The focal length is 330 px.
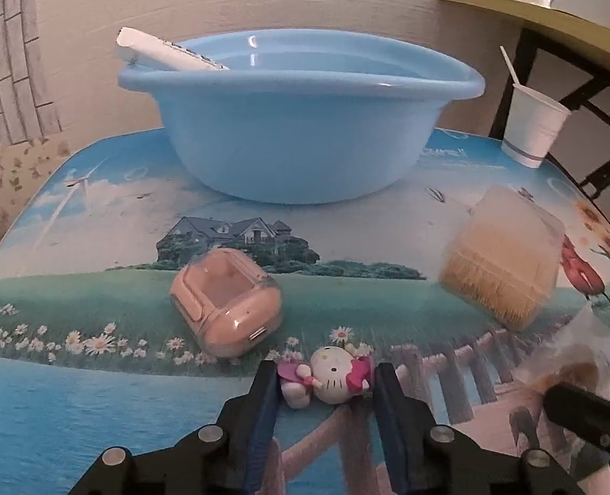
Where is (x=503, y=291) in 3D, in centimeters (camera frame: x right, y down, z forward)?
(10.3, 2.0, 14.9)

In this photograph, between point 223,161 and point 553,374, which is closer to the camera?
point 553,374

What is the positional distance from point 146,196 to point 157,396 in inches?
6.21

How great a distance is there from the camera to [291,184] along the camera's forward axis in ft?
0.613

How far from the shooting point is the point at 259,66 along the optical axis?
30.0cm

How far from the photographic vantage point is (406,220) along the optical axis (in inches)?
8.22

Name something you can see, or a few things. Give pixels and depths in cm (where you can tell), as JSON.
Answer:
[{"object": "yellow shelf", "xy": [595, 43]}, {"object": "blue basin", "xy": [296, 134], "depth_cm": 15.2}, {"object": "white remote", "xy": [167, 54], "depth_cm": 17.3}, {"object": "pink earbud case", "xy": [226, 310], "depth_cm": 12.0}, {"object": "white paper cup", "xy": [531, 123], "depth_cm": 27.6}]

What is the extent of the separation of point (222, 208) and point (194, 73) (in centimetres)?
10.3

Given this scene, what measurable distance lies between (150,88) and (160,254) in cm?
9.4

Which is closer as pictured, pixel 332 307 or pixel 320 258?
pixel 332 307

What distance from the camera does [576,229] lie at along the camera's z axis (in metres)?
0.226

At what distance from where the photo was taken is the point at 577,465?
8.7cm

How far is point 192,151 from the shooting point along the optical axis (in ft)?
0.624

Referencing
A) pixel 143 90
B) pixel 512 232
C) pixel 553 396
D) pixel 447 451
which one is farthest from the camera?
pixel 512 232

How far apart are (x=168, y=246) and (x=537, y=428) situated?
0.220 metres

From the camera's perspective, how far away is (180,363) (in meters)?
0.131

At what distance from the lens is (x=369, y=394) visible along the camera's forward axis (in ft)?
0.388

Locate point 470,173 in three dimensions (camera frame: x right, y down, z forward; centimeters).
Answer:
(14.9, -7.1, 27.1)
